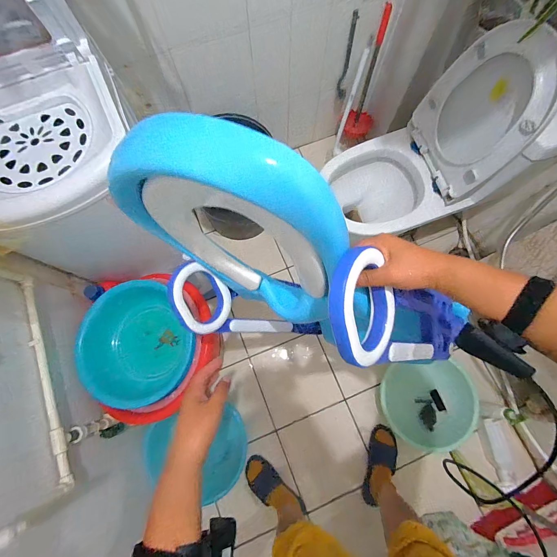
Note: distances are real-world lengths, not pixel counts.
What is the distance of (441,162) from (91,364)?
50.00 inches

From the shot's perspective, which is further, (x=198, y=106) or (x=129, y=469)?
(x=198, y=106)

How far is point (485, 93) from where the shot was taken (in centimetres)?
81.5

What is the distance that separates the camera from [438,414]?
1208 millimetres

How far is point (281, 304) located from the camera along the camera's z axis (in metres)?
0.535

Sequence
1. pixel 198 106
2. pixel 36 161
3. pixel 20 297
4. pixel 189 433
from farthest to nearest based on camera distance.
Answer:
pixel 198 106
pixel 20 297
pixel 36 161
pixel 189 433

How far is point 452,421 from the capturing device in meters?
1.195

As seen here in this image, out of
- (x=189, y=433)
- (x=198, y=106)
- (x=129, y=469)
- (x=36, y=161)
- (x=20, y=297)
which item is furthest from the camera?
(x=198, y=106)

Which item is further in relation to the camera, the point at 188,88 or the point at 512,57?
the point at 188,88

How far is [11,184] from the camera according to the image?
0.686 m

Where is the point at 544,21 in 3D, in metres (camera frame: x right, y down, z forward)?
(0.584, -0.566, 0.653)

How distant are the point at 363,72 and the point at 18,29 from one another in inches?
44.30

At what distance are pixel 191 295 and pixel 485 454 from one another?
1.261m

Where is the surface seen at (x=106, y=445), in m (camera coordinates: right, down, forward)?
(-0.519, 0.503, 0.893)

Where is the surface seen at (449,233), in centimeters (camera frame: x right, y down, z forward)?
(79.5, -20.8, 137.9)

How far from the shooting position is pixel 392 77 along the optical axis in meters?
1.189

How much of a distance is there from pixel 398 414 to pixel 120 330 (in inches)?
43.16

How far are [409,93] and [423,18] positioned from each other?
0.233 metres

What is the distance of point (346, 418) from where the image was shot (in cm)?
121.1

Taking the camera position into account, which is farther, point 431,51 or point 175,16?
point 431,51

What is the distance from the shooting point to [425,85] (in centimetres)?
112.5

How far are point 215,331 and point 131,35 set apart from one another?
853 mm

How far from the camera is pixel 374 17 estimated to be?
1.069m
